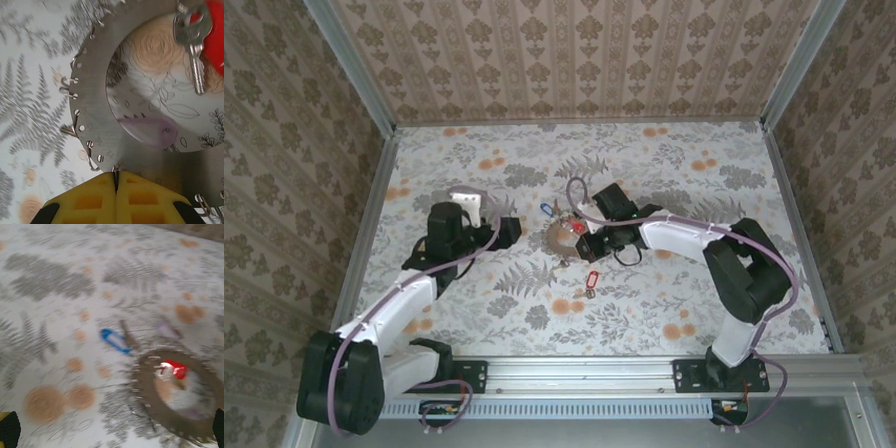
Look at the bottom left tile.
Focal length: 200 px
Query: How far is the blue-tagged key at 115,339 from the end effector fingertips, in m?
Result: ~0.196 meters.
